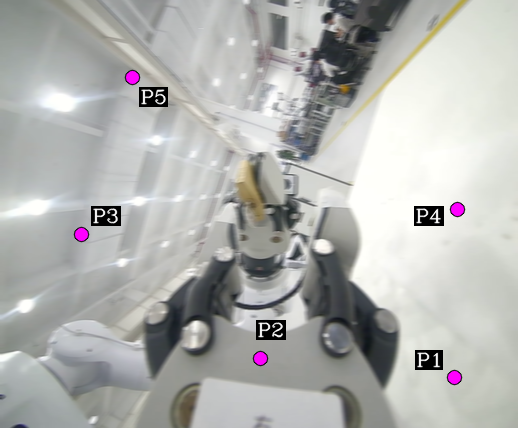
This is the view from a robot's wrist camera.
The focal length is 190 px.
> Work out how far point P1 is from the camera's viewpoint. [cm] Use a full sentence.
Judging by eye, point P1 is 14.9 centimeters from the camera.
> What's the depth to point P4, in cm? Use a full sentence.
The z-distance from the camera to point P4 is 21.1 centimeters.
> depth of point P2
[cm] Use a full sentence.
The camera sees point P2 at a depth of 6.4 centimeters.
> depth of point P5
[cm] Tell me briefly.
The scene depth at point P5 is 333.4 centimeters.
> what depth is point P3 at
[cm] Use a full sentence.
Looking through the camera, point P3 is about 358.3 centimeters away.
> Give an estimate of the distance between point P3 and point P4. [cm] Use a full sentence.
A string stretched from point P3 to point P4 would measure 513.0 centimeters.
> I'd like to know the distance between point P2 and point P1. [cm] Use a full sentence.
Point P2 and point P1 sit about 22.3 centimeters from each other.
